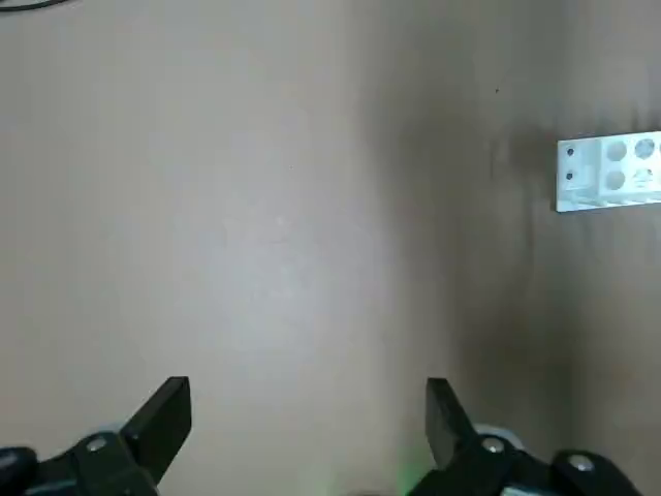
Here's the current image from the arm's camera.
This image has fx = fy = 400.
(1) How far from the camera would you say pixel <614, 204> is, in millimeters? Number only.
Solution: 560
(2) How far away from the viewer does pixel <271, 128> sit, in millimeters? Number only.
Solution: 548
(3) the depth at pixel <617, 257>, in millimeters? Number only.
Solution: 593
(4) How far does pixel <207, 43> lie from the point of view of this shot, in millimeters? Number only.
Solution: 522
(5) In three-dimensional space, how far apart are pixel <207, 43> and pixel <220, 234>, in millimeters? Number only.
Solution: 254
